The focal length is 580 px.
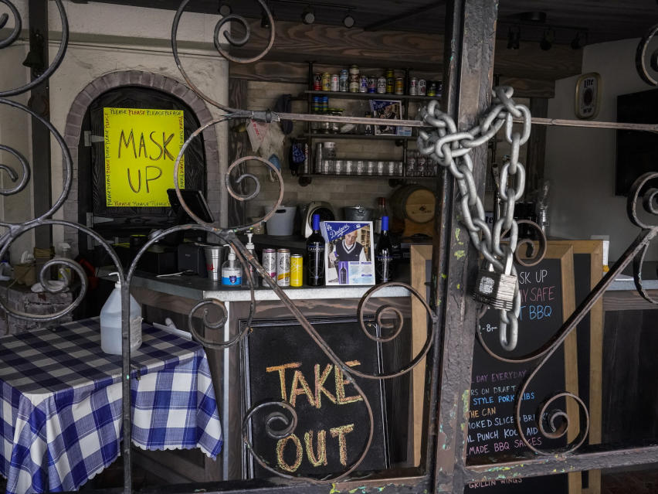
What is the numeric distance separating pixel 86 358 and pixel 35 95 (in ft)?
9.31

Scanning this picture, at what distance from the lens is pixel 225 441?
243 centimetres

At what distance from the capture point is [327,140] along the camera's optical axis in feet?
18.0

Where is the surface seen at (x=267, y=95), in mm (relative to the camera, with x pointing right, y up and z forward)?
(-566, 1397, 5344)

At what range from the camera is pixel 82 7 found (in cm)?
451

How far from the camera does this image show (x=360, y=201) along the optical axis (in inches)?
224

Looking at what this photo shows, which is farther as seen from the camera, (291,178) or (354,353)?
(291,178)

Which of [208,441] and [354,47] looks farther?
[354,47]

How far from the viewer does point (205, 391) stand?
2377 millimetres

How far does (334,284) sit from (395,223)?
3.16 meters

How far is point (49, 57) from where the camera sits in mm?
4638

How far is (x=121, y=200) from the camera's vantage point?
5.01m

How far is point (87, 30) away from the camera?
4530 millimetres

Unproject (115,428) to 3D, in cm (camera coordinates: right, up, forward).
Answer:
(-76, -64, 205)

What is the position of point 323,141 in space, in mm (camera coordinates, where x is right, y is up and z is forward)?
(-47, 996, 5450)

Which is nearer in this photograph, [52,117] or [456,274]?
[456,274]

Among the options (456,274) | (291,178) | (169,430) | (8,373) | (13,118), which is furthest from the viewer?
(291,178)

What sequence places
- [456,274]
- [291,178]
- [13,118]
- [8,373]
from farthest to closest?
1. [291,178]
2. [13,118]
3. [8,373]
4. [456,274]

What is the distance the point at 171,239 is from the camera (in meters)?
3.02

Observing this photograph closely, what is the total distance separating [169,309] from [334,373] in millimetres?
812

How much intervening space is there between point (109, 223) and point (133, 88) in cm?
118

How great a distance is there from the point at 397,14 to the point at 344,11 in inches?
17.0

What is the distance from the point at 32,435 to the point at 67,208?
325cm
